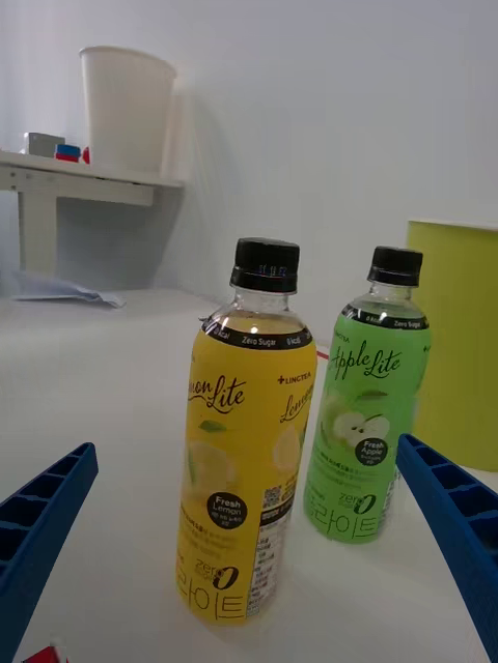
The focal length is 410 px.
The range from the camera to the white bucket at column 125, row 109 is 35 inches.
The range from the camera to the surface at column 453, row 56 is 20 inches.
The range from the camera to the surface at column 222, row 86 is 33 inches.
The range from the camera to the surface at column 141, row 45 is 38 inches.
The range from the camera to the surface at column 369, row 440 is 10 inches.
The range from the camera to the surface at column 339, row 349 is 10 inches.
